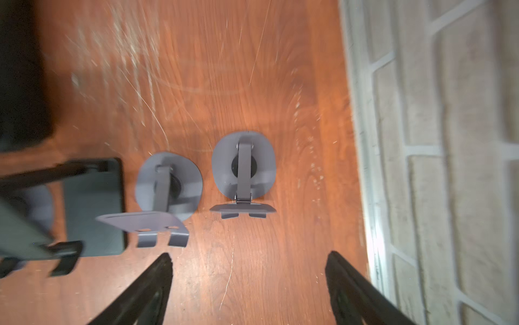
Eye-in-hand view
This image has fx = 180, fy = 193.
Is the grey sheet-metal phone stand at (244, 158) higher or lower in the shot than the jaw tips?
higher
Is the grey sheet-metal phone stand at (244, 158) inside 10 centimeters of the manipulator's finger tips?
no
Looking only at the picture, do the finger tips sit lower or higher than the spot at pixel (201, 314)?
higher
